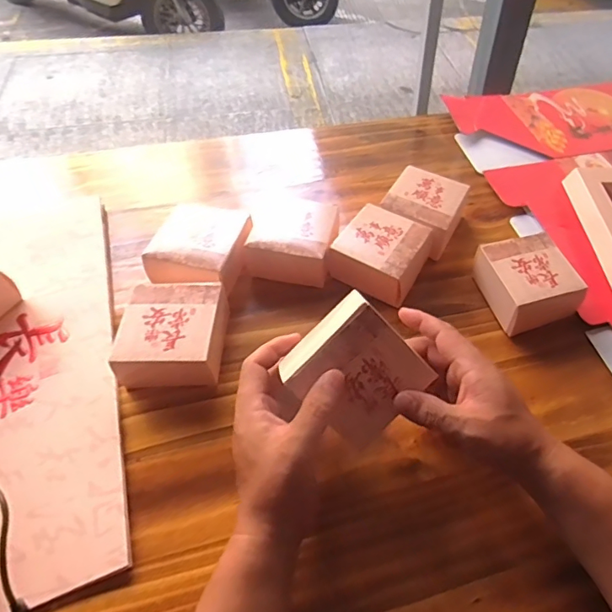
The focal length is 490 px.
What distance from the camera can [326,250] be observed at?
53.2 cm

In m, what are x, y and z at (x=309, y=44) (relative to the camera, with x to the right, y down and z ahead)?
(0.024, -1.444, 2.579)

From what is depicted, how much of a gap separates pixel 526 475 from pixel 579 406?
148 mm

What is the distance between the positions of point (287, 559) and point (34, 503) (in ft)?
0.744

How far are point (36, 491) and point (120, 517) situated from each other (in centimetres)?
7.8

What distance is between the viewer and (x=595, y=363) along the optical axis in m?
0.484

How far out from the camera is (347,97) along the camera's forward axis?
2.245 metres

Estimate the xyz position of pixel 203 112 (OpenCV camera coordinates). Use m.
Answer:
(-0.442, -0.864, 2.180)

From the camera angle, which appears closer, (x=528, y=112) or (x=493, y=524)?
(x=493, y=524)

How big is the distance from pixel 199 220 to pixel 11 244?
22.5cm

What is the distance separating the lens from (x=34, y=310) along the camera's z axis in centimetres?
56.7

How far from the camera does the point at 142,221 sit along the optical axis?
65.0 centimetres

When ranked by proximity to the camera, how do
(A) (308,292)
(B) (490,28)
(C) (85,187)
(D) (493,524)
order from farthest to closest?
(B) (490,28) → (C) (85,187) → (A) (308,292) → (D) (493,524)

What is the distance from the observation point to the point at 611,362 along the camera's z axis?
0.482 metres

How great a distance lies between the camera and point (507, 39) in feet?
3.329

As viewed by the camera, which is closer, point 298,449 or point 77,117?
point 298,449

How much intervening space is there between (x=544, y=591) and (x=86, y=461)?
15.33 inches

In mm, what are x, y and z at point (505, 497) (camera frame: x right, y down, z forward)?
(173, 163, 419)

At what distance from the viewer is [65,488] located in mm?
458

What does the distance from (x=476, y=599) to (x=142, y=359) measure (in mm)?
337

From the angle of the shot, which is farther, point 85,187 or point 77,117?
point 77,117

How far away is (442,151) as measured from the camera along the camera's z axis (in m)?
0.702

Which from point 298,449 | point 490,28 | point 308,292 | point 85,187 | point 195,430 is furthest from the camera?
point 490,28
